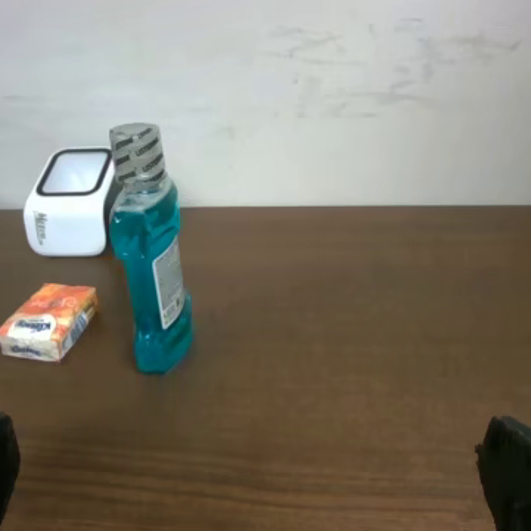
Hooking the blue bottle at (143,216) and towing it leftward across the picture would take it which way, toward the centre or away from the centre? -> away from the centre
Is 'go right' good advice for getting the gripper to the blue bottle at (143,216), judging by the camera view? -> no
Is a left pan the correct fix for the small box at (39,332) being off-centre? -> yes
